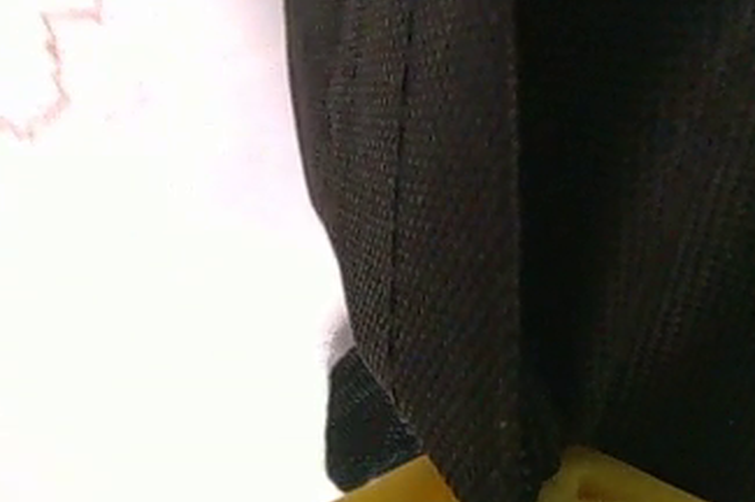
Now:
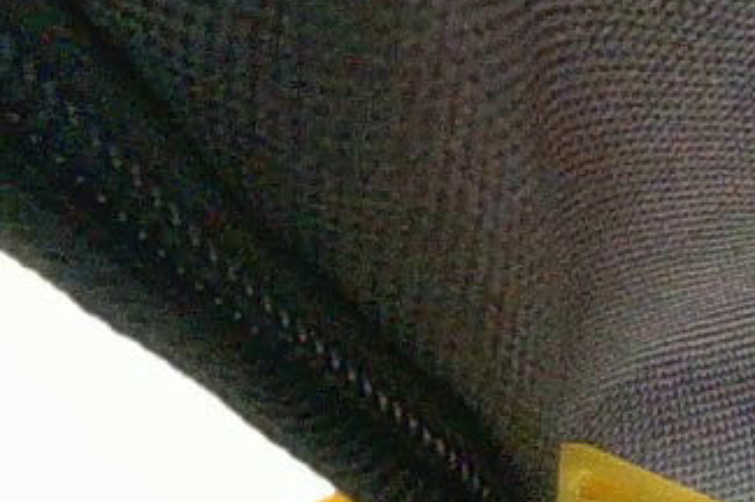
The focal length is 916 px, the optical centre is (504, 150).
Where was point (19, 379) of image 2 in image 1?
[323, 488]
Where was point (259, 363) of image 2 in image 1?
moved
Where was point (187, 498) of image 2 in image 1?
out of view
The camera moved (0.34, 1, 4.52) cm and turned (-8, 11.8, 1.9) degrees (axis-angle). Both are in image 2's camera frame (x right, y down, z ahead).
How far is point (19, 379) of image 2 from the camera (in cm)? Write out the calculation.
Match in image 1: (323, 488)
Lens distortion: small
With the camera's turn undone = (323, 488) rotated by (8, -11.8, -1.9) degrees = (138, 374)
Parallax in x = 138 − 19 = 119 px
Pixels from centre = 138 − 504 = -366 px
Depth = (focal length × move right − pixels from centre × move ahead) ÷ parallax = (916 × 0.34 − (-366) × 4.52) ÷ 119 = (311.44 − (-1654.32)) ÷ 119 = 1965.76 ÷ 119 = 16.5 cm
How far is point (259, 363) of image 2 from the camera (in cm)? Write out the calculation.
Match in image 1: it moved, so can't triangulate
Depth by eye ≈ 6.3 cm
